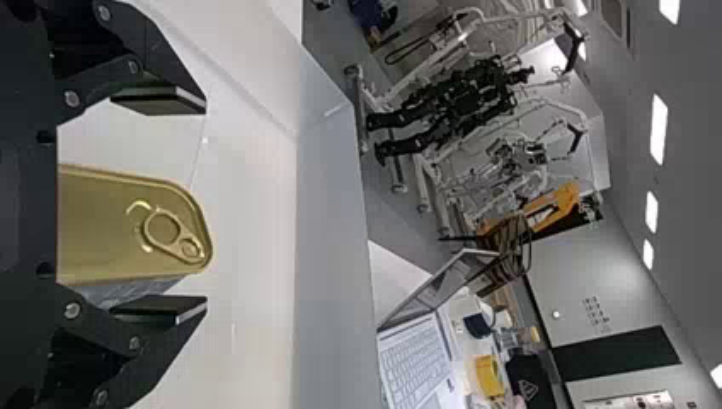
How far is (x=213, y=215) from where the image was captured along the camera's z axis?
27.0 cm

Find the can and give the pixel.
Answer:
(128, 225)

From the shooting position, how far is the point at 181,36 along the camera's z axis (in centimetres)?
27.1
